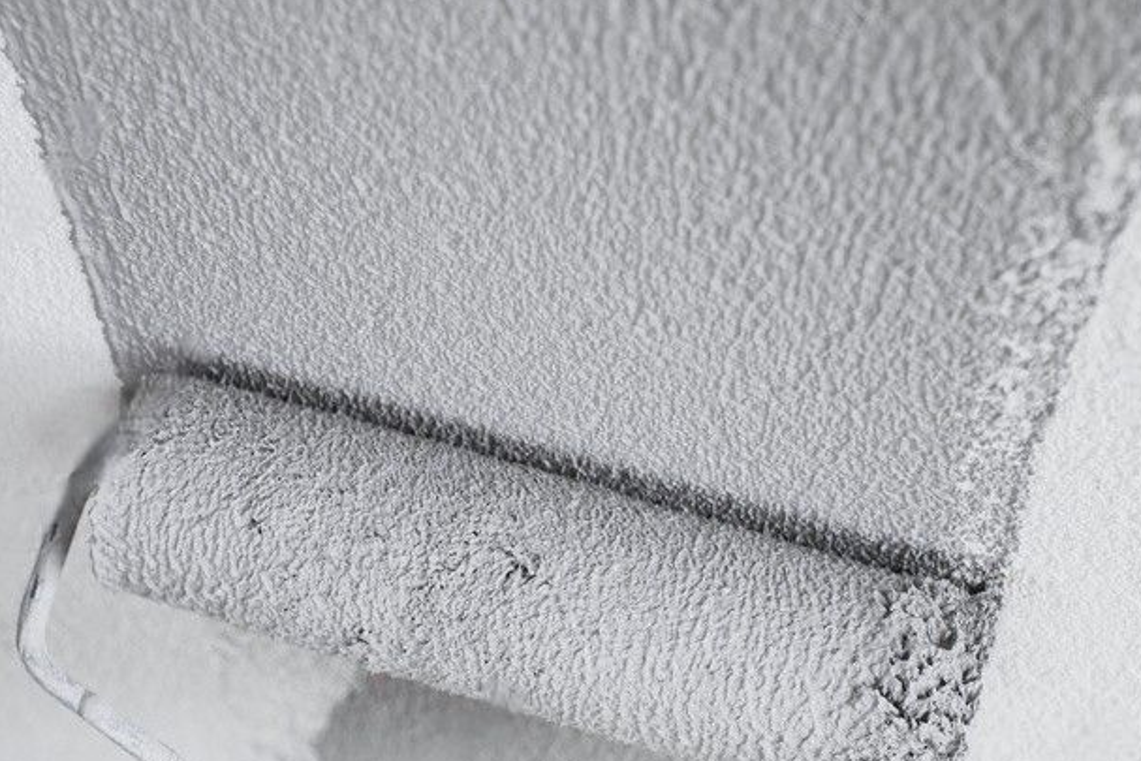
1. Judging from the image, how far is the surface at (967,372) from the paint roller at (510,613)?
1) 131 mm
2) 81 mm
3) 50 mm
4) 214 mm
1) 131 mm
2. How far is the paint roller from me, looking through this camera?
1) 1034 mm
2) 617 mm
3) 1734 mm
2) 617 mm
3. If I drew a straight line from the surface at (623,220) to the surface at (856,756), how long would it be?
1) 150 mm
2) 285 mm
1) 150 mm
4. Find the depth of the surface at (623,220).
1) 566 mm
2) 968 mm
1) 566 mm
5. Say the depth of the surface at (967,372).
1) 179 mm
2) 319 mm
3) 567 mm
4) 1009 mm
3) 567 mm
